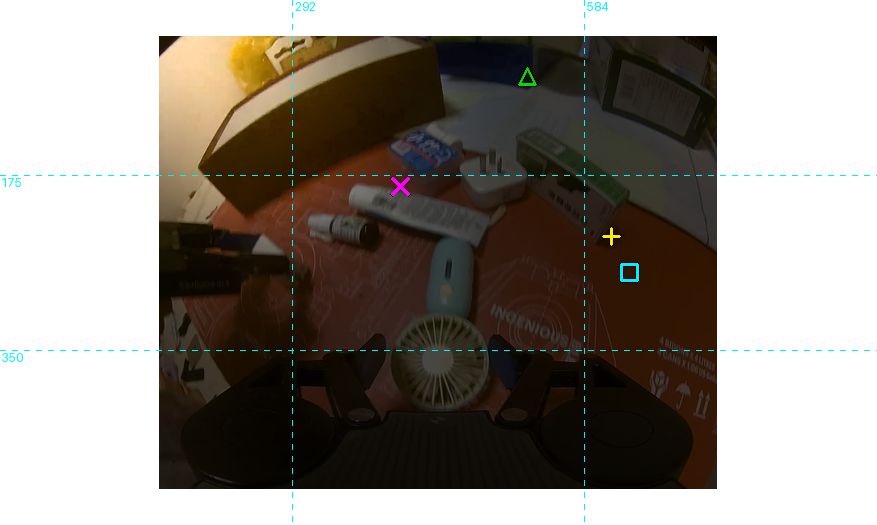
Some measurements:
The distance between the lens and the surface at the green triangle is 31.9 cm.
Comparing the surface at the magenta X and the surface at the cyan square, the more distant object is the surface at the magenta X.
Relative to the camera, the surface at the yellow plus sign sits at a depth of 21.3 cm.
